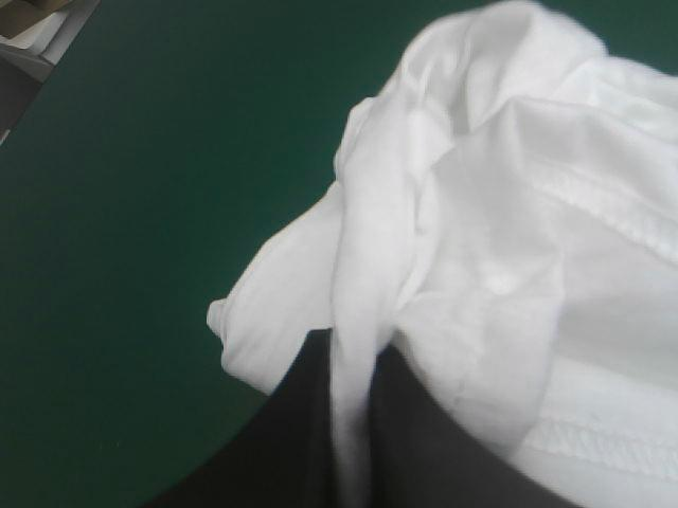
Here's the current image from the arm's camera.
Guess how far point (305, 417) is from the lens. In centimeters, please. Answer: 8.1
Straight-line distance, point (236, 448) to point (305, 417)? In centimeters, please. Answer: 1.2
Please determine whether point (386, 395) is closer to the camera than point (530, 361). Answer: Yes
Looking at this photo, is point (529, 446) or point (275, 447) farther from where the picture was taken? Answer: point (529, 446)
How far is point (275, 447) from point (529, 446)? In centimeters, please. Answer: 6.8
